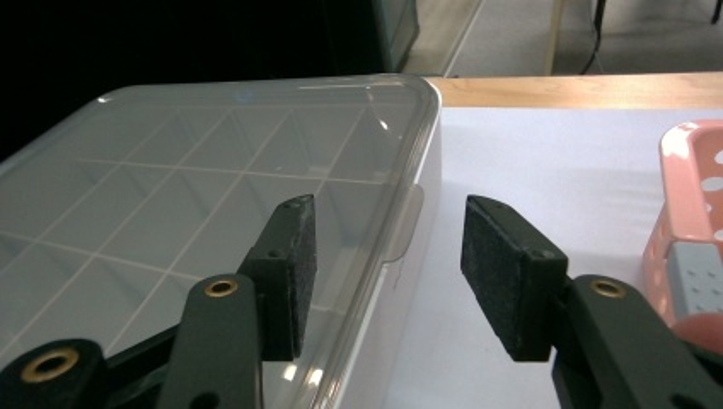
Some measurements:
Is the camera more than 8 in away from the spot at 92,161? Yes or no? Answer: yes
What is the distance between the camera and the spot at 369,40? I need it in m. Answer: 1.387
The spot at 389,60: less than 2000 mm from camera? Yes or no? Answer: yes
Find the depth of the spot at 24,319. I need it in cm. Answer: 19.8
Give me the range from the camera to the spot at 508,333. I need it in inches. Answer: 3.2
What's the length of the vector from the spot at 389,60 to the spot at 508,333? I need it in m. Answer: 1.608
